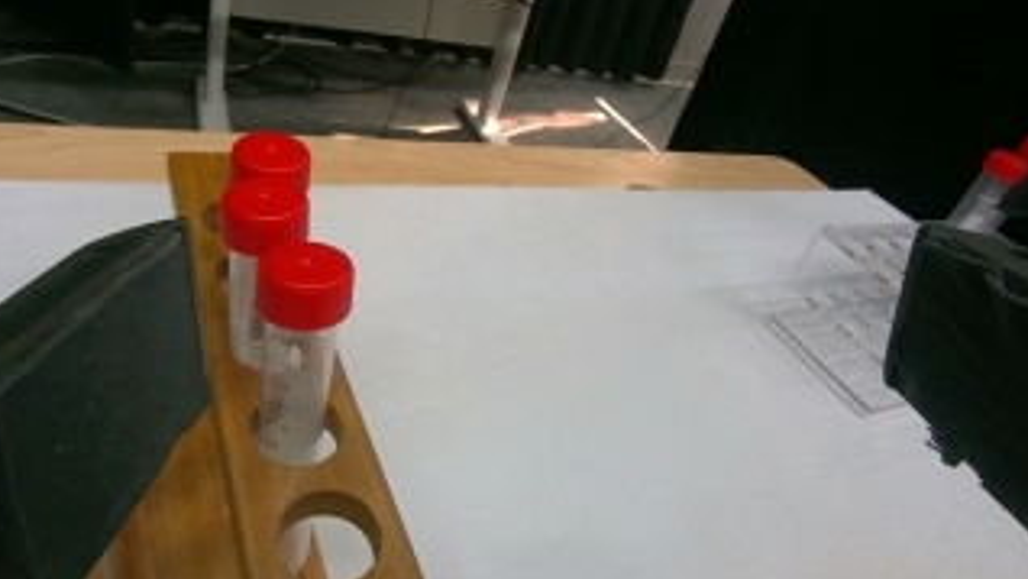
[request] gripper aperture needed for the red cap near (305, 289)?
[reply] Probably around 0.8 inches.
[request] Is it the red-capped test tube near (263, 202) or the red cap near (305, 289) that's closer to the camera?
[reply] It looks like the red cap is nearer.
